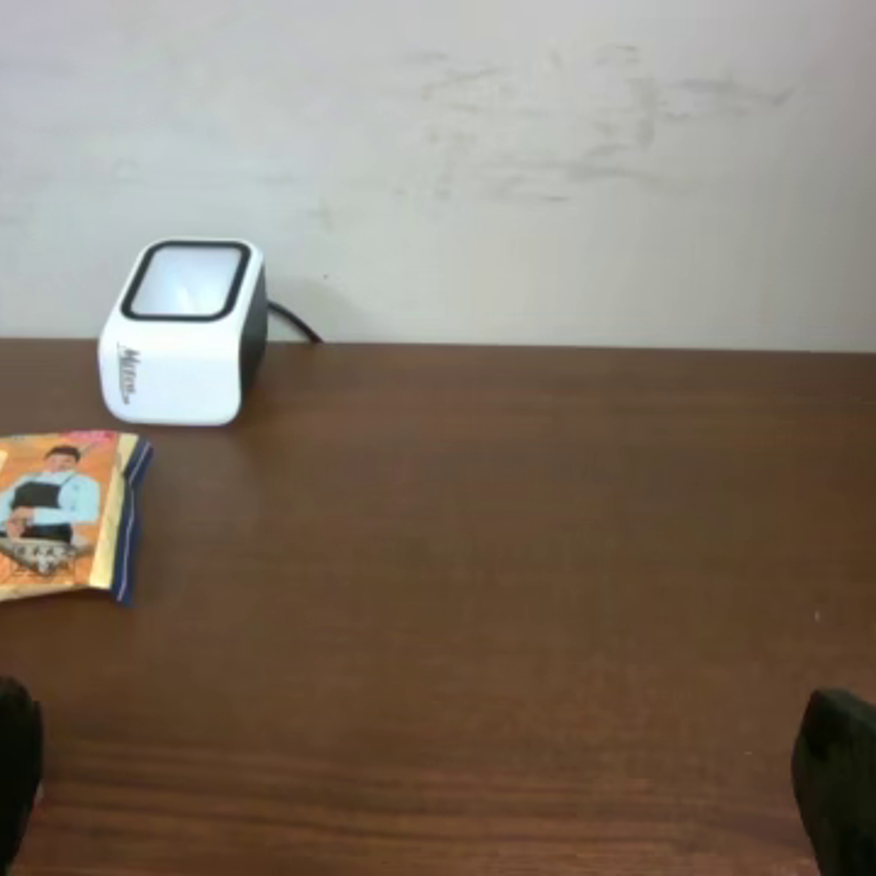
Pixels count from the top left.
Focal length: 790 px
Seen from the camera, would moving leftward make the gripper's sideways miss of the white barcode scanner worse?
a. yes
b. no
b.
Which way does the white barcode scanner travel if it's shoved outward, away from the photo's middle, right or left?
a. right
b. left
b.
